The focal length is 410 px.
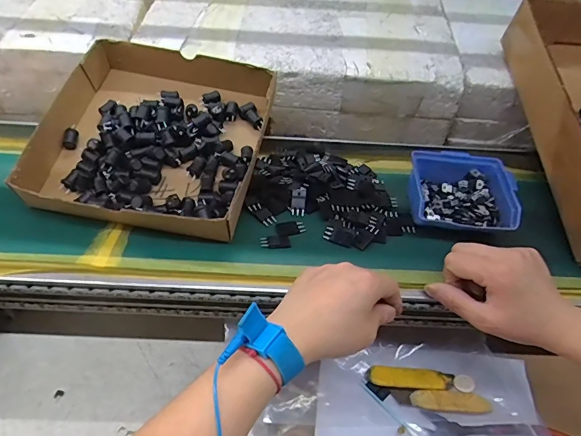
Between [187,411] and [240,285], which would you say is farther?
[240,285]

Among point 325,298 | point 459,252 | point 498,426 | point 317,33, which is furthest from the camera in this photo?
point 317,33

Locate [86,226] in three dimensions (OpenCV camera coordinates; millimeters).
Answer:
(-208, 8, 421)

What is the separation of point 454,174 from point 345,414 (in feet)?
0.940

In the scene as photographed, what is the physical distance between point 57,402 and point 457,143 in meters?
0.617

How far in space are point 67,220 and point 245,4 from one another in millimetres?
438

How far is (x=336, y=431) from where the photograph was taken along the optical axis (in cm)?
39.8

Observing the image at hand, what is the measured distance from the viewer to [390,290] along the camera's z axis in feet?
1.167

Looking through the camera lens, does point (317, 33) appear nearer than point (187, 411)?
No

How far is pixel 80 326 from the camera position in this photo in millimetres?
462

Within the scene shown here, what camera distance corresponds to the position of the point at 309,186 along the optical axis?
0.463 m

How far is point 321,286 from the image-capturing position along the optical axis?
322 millimetres

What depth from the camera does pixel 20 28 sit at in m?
0.569

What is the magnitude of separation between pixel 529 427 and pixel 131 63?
2.018ft

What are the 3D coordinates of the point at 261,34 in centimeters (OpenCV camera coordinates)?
(-4.2, -26.2, 59.0)

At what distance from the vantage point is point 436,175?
478 millimetres

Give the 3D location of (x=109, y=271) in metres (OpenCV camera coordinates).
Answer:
(-0.169, 0.050, 0.384)

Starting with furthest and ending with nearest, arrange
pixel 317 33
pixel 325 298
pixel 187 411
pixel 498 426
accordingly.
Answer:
pixel 317 33 > pixel 498 426 > pixel 325 298 > pixel 187 411

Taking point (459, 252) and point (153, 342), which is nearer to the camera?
point (459, 252)

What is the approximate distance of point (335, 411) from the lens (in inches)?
16.09

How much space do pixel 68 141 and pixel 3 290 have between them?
7.02 inches

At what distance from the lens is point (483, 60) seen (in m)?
0.595

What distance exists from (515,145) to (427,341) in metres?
0.346
